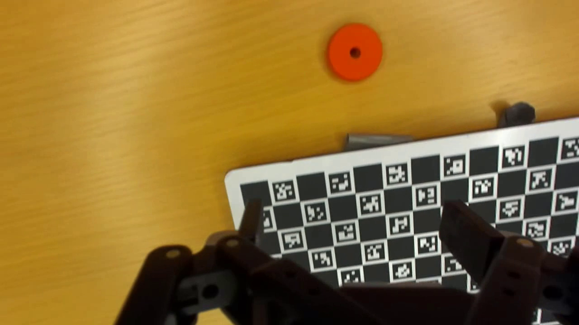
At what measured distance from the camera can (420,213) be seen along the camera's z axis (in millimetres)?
242

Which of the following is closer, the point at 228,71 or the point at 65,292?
the point at 228,71

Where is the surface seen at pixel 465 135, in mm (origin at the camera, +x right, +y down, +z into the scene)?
(118, -20, 224)

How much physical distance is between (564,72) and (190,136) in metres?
0.271

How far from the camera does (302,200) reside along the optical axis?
238mm

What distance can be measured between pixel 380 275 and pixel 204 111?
0.183m

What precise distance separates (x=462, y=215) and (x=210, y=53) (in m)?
0.185

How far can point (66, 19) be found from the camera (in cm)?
22.3

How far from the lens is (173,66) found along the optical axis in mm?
232

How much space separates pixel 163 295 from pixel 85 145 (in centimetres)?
20.3

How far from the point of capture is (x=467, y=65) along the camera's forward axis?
0.232 metres

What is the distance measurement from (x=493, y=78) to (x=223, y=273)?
0.229 meters

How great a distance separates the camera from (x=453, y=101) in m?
0.239

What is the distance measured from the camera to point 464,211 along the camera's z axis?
0.140 metres

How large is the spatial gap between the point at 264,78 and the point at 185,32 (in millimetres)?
61

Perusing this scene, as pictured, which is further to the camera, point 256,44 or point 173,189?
point 173,189

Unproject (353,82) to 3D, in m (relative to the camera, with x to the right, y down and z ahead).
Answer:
(0.044, -0.058, 0.235)

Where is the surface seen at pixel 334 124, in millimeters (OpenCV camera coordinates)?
(32, -29, 243)

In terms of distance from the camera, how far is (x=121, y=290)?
277 mm

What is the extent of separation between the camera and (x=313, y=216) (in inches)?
9.53

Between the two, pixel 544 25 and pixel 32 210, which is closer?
pixel 544 25
